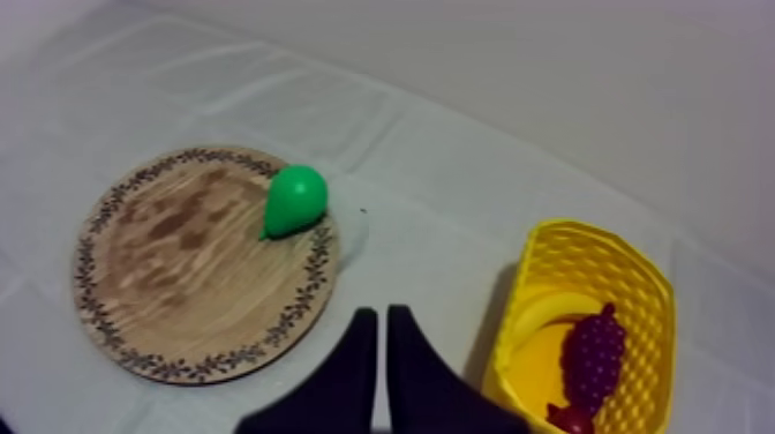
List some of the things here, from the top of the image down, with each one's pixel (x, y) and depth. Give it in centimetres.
green toy pear: [298, 194]; 44.0 cm
yellow plastic basket: [558, 255]; 45.4 cm
round wooden plate: [175, 282]; 42.0 cm
yellow toy banana: [542, 309]; 44.1 cm

